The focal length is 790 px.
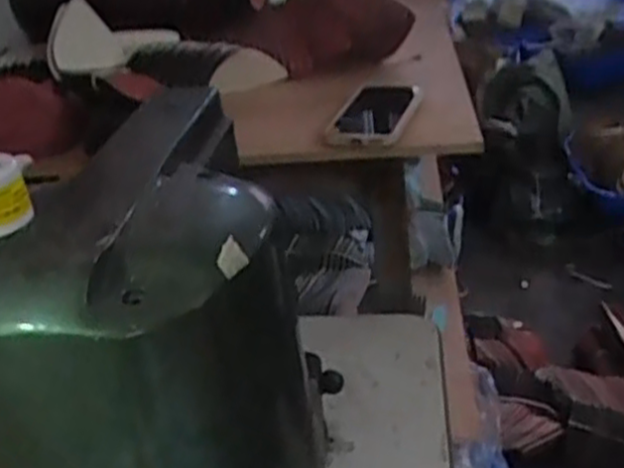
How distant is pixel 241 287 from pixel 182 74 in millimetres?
585

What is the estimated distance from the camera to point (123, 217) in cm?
40.5

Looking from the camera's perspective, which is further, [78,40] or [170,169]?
[78,40]

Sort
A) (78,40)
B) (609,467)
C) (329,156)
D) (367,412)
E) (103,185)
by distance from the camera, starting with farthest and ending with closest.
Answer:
(609,467), (78,40), (329,156), (367,412), (103,185)

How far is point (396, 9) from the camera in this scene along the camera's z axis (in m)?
0.93

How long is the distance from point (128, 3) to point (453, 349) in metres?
0.76

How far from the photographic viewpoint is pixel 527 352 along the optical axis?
1778 millimetres

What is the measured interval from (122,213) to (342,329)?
0.45m

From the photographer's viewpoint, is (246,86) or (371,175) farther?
(246,86)

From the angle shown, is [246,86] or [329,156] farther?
[246,86]

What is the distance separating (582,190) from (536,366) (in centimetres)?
57.1

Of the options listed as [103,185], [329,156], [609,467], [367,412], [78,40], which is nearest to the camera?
[103,185]

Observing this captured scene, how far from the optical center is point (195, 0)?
111.3 centimetres

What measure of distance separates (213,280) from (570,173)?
1.87 m

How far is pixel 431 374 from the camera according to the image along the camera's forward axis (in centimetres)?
78.5

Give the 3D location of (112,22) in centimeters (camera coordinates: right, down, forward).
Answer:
(-25.6, -27.2, 101.1)

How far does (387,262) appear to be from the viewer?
102.6 centimetres

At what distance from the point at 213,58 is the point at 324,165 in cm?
19.1

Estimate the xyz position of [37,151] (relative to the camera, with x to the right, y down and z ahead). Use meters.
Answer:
(-0.299, -0.090, 0.856)

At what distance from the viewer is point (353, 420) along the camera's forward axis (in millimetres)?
724

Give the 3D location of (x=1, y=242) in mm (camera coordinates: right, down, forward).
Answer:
(-158, 4, 401)

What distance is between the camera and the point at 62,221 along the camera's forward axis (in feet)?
1.33

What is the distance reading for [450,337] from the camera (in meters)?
1.33
